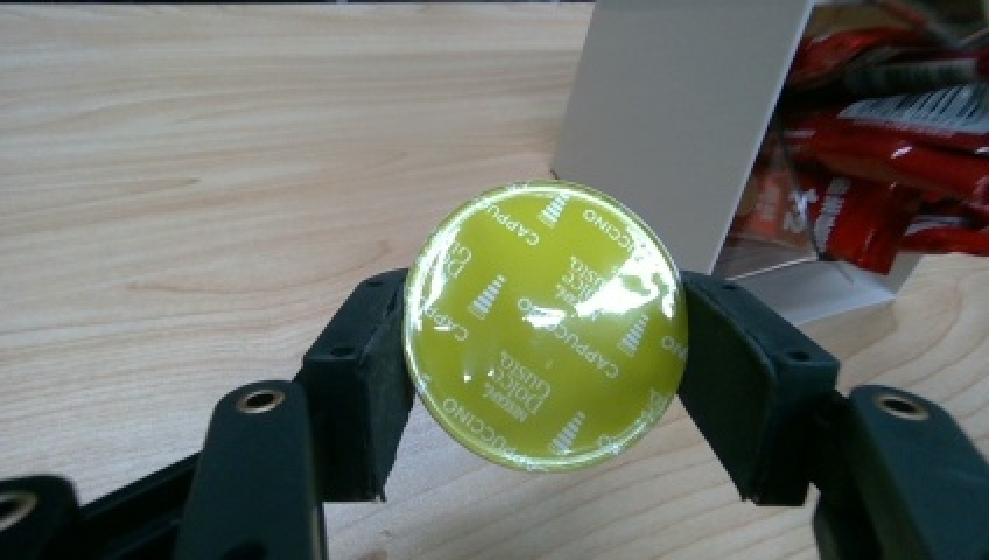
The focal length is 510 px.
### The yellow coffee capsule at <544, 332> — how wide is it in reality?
5.0 centimetres

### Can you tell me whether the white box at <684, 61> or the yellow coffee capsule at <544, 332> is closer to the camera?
The yellow coffee capsule

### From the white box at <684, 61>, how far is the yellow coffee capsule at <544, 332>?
13.0 centimetres

